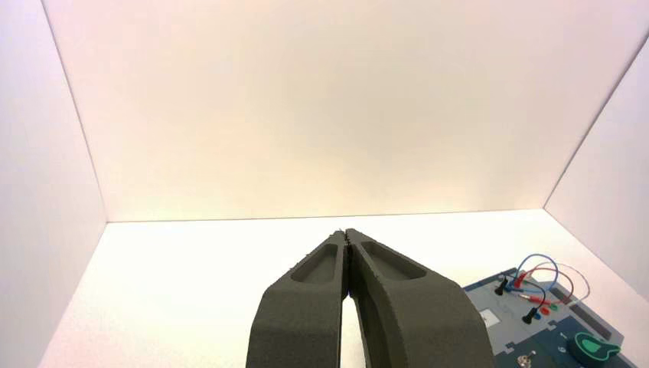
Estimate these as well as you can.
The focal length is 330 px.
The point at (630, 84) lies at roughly 0.71 m from the camera.
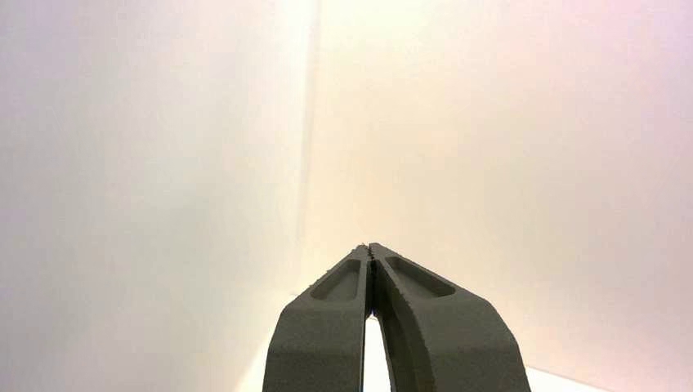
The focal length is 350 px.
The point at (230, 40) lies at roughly 0.35 m from the camera.
